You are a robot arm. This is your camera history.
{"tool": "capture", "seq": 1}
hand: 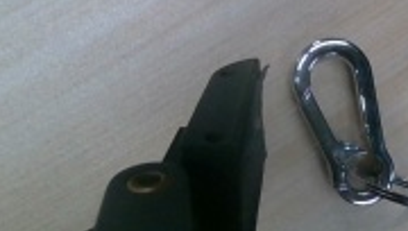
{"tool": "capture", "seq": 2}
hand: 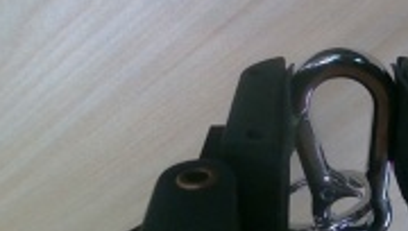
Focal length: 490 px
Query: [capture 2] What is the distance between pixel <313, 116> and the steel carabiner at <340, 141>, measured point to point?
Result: approx 17 mm
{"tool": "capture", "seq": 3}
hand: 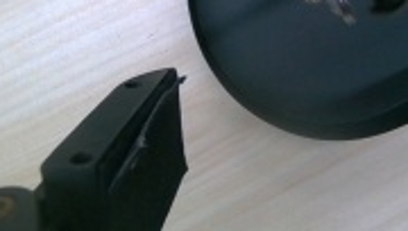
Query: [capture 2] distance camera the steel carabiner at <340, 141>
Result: Its depth is about 209 mm.
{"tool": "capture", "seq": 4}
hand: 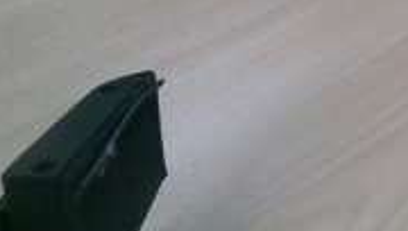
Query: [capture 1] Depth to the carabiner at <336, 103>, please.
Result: Maybe 141 mm.
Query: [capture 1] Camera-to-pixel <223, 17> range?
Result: 138 mm or so.
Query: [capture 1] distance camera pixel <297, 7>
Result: Depth: 138 mm.
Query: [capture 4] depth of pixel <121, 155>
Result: Estimated at 84 mm.
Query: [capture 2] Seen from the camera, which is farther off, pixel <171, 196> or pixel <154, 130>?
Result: I'd go with pixel <154, 130>.
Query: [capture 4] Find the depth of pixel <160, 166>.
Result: I'd say 101 mm.
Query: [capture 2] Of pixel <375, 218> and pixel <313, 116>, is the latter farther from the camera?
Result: Yes
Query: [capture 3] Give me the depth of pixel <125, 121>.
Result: Somewhere near 82 mm.
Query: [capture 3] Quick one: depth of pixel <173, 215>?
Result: I'd estimate 287 mm.
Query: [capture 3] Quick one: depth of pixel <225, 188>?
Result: The depth is 281 mm.
